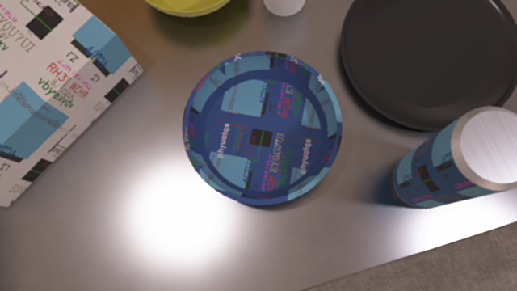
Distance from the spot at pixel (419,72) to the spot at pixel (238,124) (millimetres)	182
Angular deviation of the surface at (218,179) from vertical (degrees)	21
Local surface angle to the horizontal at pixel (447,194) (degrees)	90
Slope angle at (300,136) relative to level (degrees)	0
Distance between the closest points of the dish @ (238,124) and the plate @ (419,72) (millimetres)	30
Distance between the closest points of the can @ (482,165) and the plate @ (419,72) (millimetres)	17
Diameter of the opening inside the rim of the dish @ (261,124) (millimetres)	131
